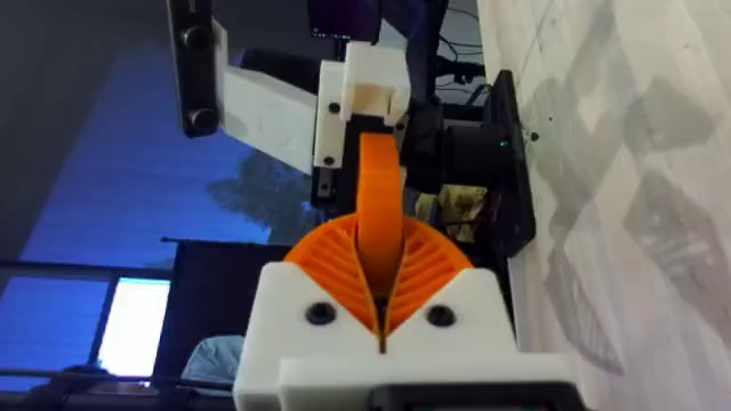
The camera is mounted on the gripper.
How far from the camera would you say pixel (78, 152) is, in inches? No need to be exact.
99 inches

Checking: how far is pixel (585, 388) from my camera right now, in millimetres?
281 millimetres

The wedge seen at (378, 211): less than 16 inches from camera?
yep

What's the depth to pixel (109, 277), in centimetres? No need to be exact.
230 centimetres

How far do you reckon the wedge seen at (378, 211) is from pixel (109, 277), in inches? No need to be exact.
103 inches

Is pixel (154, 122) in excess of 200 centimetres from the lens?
yep

